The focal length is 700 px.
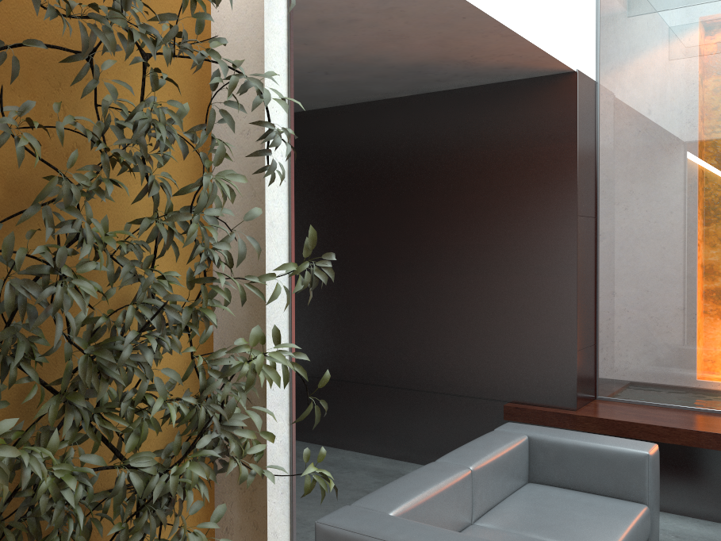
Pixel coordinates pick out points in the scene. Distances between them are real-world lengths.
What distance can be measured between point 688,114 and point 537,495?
2901 millimetres

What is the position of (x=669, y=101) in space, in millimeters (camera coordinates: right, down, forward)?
(2219, -1209, 5003)

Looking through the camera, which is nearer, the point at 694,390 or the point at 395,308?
the point at 694,390

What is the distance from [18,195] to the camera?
1901 mm

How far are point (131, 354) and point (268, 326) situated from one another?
563 mm

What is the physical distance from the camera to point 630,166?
5.17 meters

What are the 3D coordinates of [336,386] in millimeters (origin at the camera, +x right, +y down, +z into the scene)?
(-208, 1022, 6202)

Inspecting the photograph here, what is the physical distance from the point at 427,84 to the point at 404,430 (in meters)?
2.78

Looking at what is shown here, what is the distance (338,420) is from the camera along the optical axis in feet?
20.3

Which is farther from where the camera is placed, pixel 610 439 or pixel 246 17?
pixel 610 439

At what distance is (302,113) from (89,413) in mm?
4812

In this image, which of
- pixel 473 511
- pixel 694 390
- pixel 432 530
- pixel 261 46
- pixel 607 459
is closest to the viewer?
pixel 261 46

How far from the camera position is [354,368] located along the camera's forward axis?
6.08 m

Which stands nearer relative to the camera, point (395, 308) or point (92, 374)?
point (92, 374)

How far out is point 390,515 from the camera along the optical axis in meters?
2.88

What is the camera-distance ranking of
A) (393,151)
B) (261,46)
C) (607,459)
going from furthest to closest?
(393,151), (607,459), (261,46)

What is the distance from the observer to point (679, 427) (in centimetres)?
450

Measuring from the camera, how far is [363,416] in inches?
238

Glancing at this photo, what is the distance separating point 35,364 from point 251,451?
27.0 inches

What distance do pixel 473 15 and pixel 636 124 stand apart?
2025 millimetres

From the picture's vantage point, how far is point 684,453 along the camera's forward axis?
15.0 ft

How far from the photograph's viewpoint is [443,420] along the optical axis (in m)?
5.60

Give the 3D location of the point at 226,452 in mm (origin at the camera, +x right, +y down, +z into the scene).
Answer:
(-387, 525, 2041)
